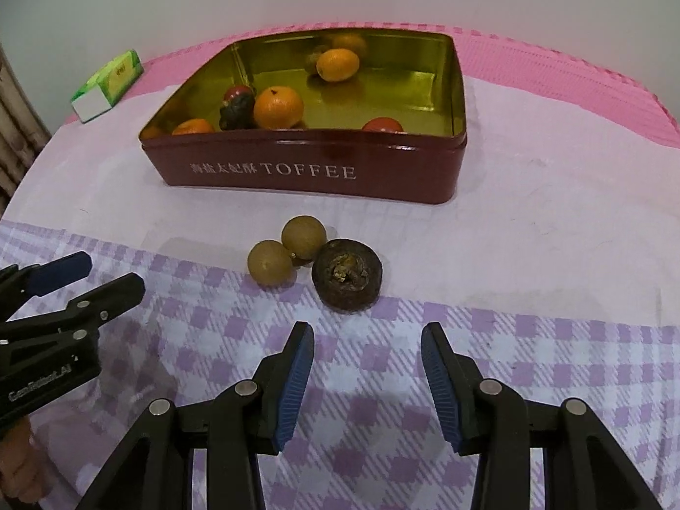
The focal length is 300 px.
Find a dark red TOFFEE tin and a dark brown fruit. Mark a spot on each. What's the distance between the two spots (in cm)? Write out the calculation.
Dark red TOFFEE tin: at (315, 175), depth ~ 17.6 cm
Dark brown fruit: at (347, 274), depth ~ 13.7 cm
Offset across the image ~ 6.1 cm
Depth offset = 17.6 - 13.7 = 3.9 cm
Straight-line distance = sqrt(offset across the image**2 + depth offset**2) = sqrt(6.1**2 + 3.9**2) = 7.2 cm
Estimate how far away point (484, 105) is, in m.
0.236
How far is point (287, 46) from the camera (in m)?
0.256
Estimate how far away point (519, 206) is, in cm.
17.9
